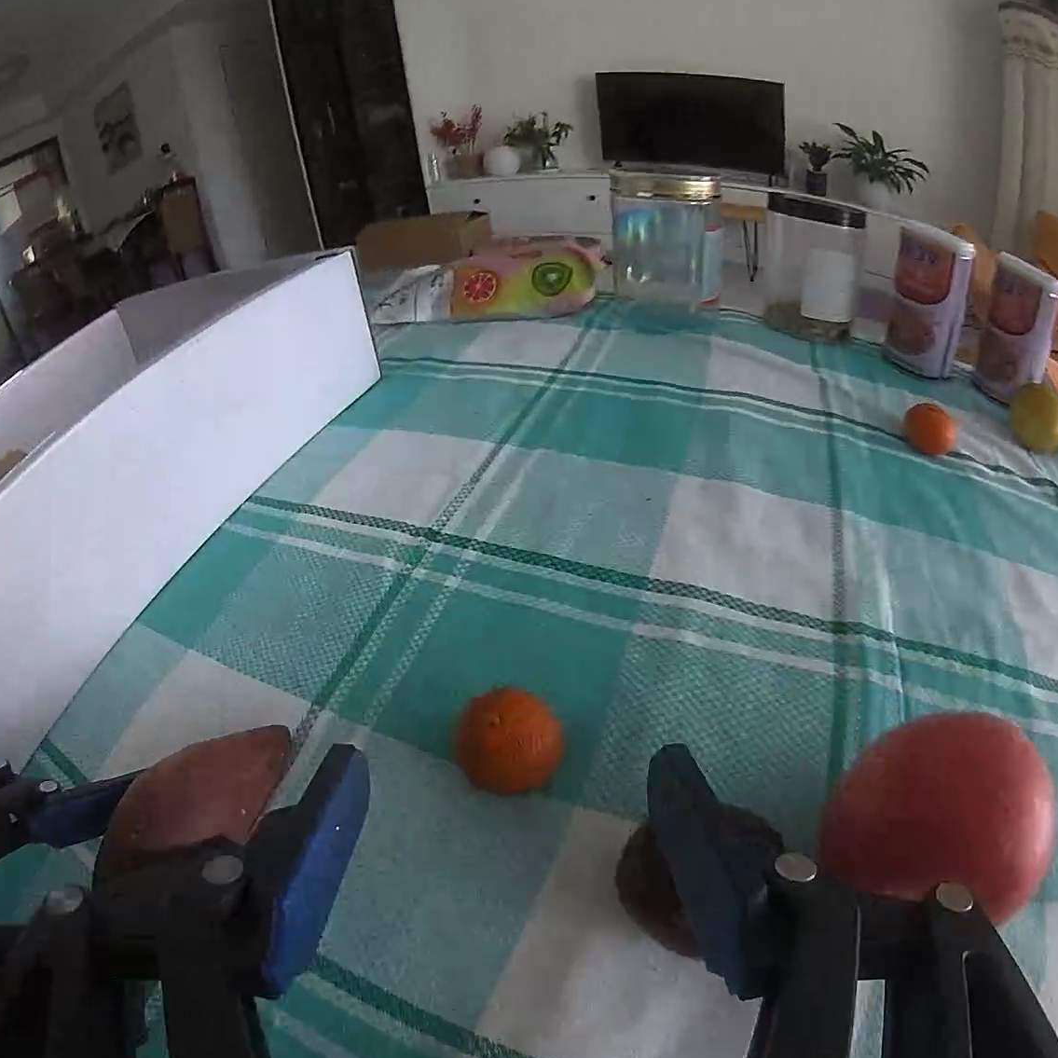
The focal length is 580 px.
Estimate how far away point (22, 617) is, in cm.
18.3
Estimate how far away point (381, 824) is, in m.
0.170
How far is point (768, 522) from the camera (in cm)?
24.2
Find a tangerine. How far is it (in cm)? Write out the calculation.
Pixel: (509, 738)
Edges: (454, 740), (562, 740)
Size in the image = 562 − 454 = 108 px
Physical size ≈ 3.2 cm
Distance from the camera = focal length × physical size / size in the image = 580 × 3.2 / 108 = 17.2 cm
